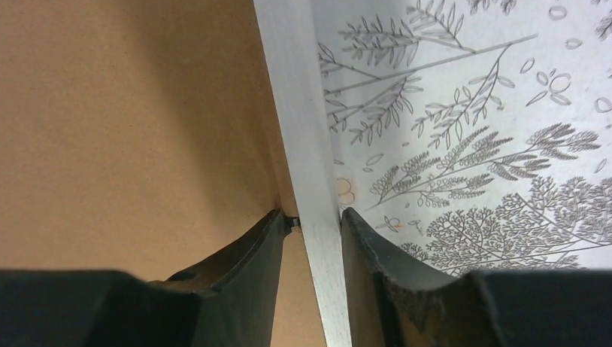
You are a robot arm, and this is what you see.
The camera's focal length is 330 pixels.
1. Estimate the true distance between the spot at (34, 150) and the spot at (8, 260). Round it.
Somewhere around 8 cm.
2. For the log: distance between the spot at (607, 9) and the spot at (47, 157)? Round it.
Roughly 25 cm.
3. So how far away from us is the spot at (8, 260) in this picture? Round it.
19 cm from the camera.
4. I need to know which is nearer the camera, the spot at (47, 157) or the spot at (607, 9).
The spot at (607, 9) is nearer.
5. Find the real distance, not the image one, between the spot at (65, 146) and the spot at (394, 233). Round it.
Looks like 17 cm.
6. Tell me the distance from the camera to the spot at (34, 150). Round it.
Maybe 16 cm.
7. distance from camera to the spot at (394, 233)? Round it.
The depth is 18 cm.
